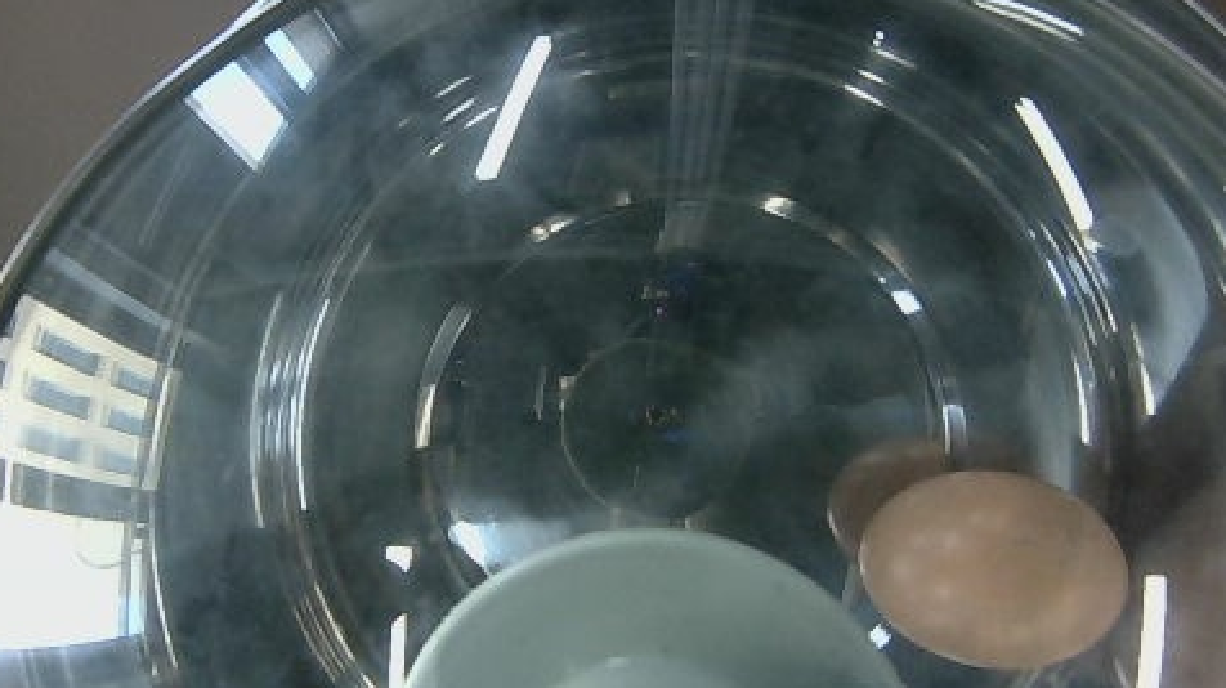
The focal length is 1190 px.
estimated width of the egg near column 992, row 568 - 5.4 cm
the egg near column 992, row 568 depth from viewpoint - 25.1 cm
